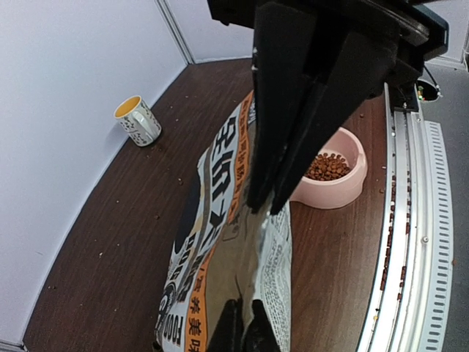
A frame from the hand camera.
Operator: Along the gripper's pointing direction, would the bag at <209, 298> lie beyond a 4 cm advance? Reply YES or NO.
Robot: NO.
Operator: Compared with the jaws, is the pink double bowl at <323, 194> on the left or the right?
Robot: Right.
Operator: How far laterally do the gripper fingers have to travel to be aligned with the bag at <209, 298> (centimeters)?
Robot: Left by 1.8 cm.
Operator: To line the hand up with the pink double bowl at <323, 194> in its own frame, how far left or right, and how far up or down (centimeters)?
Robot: Right by 12.6 cm / down by 8.3 cm.
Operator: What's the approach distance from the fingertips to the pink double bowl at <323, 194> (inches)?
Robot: About 10.8 in.
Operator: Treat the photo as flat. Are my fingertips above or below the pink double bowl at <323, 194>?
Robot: Below.
